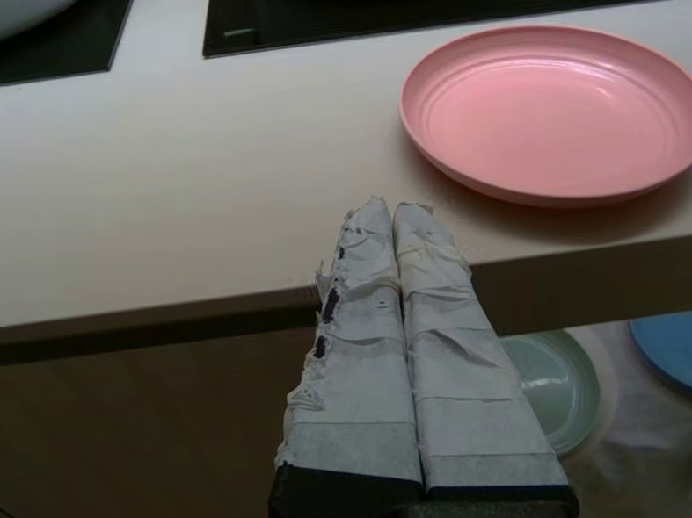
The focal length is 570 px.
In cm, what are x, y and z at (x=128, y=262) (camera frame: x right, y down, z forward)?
(-13.2, 0.2, 34.7)

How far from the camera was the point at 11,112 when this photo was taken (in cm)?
47.0

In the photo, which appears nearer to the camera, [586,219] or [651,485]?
[586,219]

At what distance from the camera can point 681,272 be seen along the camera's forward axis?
347mm

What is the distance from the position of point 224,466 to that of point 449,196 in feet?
0.960

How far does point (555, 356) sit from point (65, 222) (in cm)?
58.9

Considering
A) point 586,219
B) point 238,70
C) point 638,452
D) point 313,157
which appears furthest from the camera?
point 638,452

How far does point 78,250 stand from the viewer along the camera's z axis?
357 mm

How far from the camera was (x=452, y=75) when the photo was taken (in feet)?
1.402

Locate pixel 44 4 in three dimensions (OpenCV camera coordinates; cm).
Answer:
(-29.5, -24.9, 55.4)

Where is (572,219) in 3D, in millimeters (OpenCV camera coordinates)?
(134, -24, 336)

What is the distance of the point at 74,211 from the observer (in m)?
0.382

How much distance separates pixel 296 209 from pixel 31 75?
316mm

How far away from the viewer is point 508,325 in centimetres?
36.0

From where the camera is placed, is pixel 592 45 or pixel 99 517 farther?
pixel 99 517

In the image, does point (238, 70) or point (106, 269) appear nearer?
point (106, 269)

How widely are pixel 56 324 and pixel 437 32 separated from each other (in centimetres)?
37.9

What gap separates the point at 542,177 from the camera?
0.352 metres

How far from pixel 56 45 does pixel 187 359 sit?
0.368 meters

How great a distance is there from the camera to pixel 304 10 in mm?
541

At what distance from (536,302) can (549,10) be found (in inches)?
11.79

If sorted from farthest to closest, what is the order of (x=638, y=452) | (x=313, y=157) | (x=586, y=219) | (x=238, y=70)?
(x=638, y=452) > (x=238, y=70) > (x=313, y=157) > (x=586, y=219)

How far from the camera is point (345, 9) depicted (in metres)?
0.538
